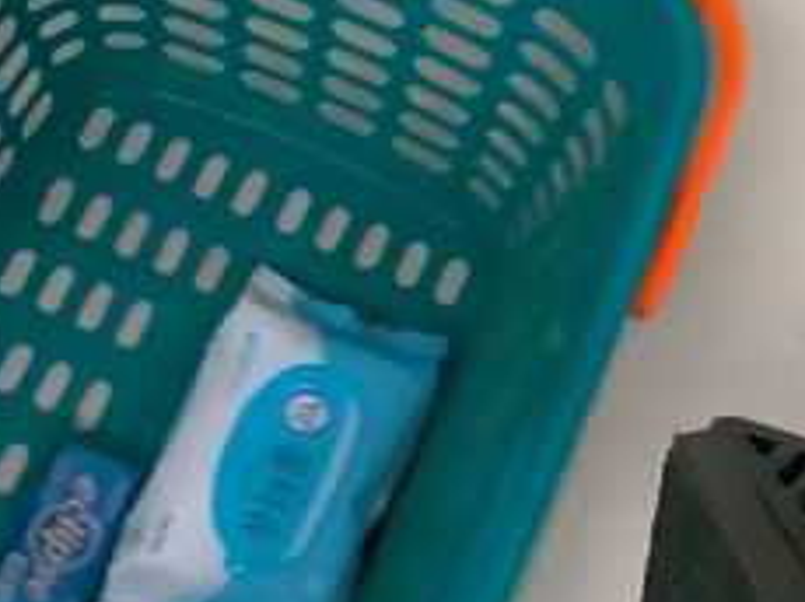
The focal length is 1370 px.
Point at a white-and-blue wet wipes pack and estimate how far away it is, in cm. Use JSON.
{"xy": [257, 516], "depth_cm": 48.6}
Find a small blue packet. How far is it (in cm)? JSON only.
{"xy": [61, 537], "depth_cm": 51.0}
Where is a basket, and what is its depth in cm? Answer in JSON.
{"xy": [117, 12], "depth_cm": 55.0}
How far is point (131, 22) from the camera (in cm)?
55.3
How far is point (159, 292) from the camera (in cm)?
56.5
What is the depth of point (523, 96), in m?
0.481
